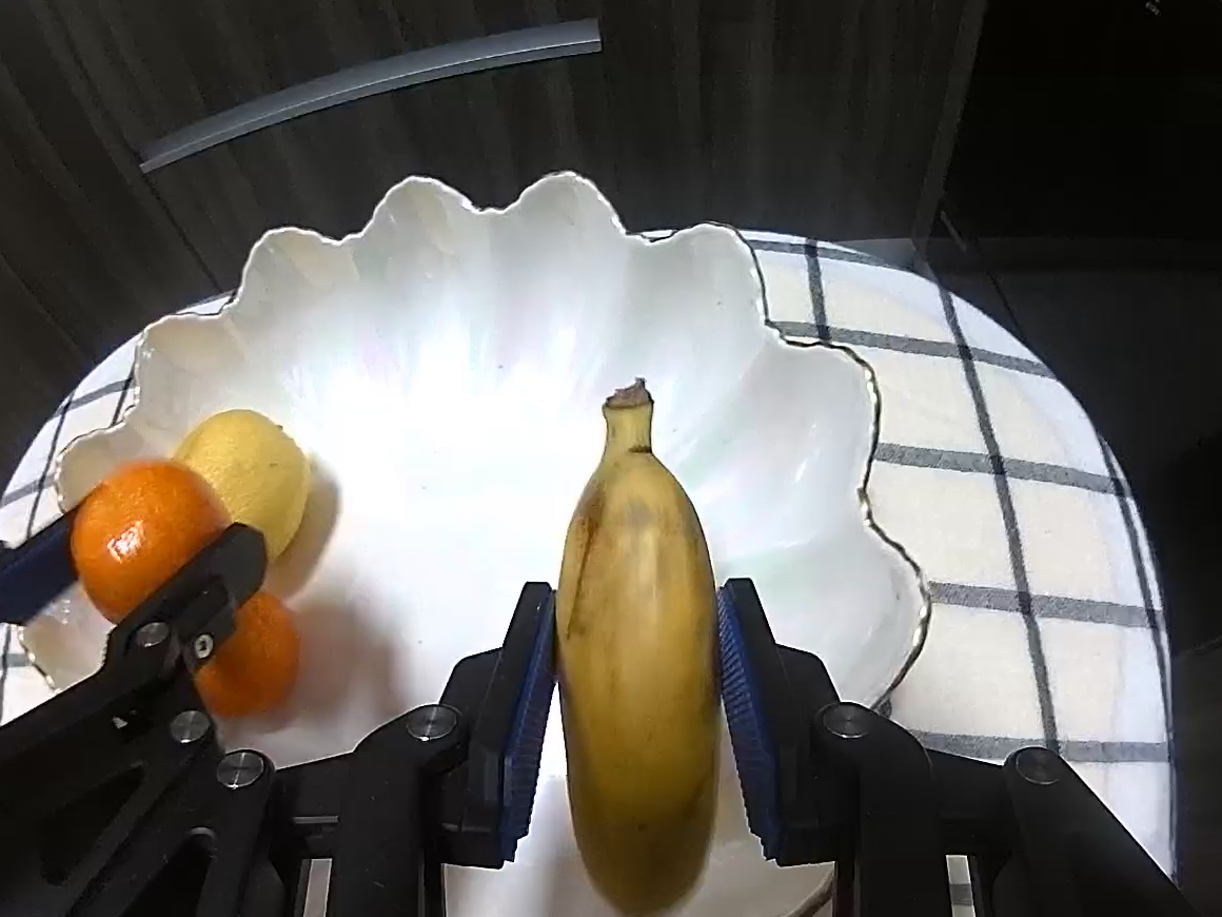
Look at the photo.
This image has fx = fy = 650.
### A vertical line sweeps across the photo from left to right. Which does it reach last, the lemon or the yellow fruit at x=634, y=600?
the yellow fruit

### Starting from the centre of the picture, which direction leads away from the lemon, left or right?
right

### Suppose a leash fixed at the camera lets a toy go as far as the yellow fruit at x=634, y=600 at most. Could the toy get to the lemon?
no

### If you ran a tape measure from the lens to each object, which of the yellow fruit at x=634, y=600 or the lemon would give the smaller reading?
the yellow fruit

